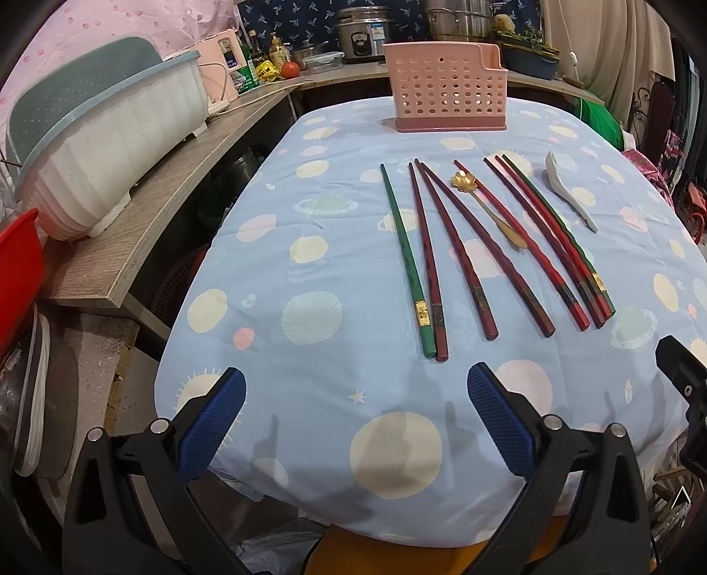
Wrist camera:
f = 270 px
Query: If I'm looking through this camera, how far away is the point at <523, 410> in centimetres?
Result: Around 7.2 cm
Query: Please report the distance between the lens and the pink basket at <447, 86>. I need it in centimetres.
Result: Around 30.0 cm
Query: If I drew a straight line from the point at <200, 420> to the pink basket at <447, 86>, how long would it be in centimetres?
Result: Around 44.6 cm
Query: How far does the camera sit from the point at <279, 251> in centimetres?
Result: Around 25.0 cm
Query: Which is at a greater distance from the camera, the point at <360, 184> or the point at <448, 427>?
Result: The point at <360, 184>
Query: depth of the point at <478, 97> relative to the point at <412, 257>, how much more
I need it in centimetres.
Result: Around 9.1 cm
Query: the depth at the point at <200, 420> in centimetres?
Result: Around 7.2 cm
